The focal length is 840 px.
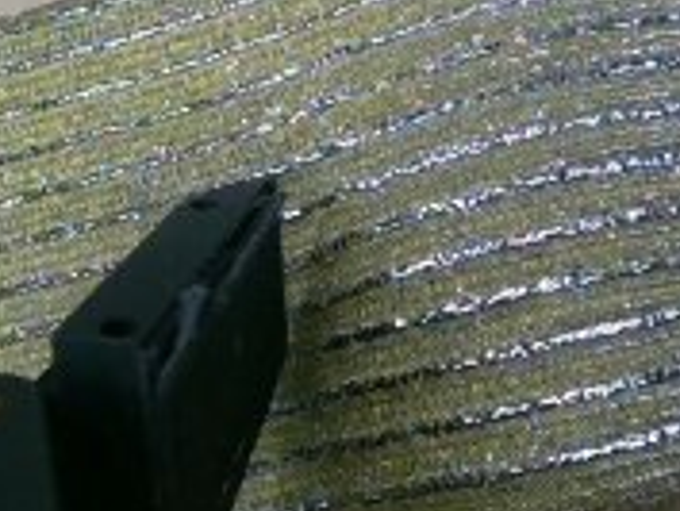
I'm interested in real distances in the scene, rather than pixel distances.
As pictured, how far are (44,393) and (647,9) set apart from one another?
0.083 metres

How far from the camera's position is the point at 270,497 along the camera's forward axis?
0.335 feet

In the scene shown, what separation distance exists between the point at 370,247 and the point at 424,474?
0.028 m

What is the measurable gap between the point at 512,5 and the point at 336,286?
0.147 ft

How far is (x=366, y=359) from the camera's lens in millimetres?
100

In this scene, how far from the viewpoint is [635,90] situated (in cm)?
10.1

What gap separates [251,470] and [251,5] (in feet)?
0.209

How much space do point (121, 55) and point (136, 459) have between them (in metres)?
0.074

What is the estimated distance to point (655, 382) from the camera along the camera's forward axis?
94 mm

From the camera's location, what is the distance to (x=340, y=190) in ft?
0.363

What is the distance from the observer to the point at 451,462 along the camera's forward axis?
0.326 feet

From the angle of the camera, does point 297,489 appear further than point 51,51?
No

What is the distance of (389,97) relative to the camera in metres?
0.111

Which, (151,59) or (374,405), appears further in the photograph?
(151,59)

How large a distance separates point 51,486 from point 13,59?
8.7cm

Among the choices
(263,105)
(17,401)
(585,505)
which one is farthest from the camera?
(263,105)

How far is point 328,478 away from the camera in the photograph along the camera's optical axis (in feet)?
0.343

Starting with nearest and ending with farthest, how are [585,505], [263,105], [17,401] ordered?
[17,401] → [585,505] → [263,105]

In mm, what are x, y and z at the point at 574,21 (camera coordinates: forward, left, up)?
(106, -31, 31)

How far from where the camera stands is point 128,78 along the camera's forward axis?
0.125 meters

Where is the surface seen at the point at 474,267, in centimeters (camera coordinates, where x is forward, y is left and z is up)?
(10.2, -1.7, -0.1)

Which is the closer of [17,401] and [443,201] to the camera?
[17,401]

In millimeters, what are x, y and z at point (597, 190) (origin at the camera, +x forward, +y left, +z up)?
(99, -32, 8)
